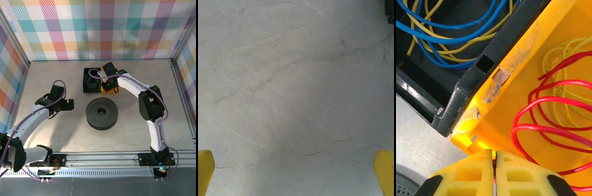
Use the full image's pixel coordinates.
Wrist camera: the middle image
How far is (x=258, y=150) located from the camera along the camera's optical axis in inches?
7.78

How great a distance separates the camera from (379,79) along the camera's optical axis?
20.9 centimetres

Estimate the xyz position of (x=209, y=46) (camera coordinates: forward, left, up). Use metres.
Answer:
(0.209, 0.115, 0.068)

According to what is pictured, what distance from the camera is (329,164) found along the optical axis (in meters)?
0.20

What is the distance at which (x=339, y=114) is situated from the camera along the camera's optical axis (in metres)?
0.20

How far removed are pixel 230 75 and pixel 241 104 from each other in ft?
0.13

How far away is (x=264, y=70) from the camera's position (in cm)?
20.7

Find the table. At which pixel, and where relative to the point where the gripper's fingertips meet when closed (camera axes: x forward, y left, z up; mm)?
(286, 81), offset (114, 11, 56)

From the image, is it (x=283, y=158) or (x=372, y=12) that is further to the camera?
(x=372, y=12)

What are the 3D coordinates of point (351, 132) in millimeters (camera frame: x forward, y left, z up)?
(202, -69, -43)

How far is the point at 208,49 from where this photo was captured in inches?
8.19

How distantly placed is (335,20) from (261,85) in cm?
13.2

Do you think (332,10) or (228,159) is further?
(332,10)

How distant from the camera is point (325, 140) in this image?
7.89 inches

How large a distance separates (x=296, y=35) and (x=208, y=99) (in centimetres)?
14.1

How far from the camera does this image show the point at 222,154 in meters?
0.20

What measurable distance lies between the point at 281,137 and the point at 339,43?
0.472 feet
